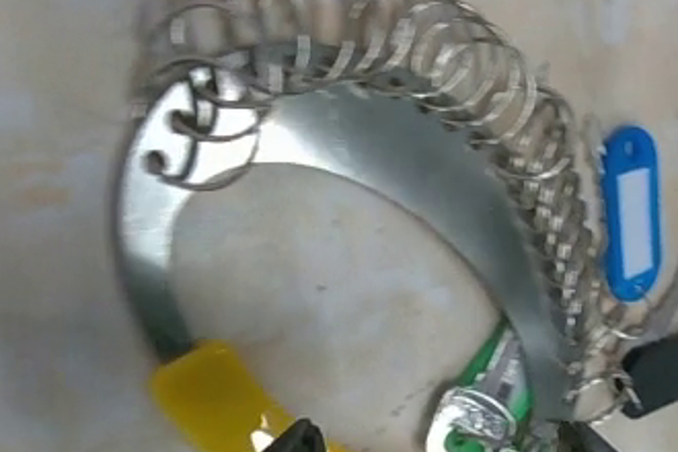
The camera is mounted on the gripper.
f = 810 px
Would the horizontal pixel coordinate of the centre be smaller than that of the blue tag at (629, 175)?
yes

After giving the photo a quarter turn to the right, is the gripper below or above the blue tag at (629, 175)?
above

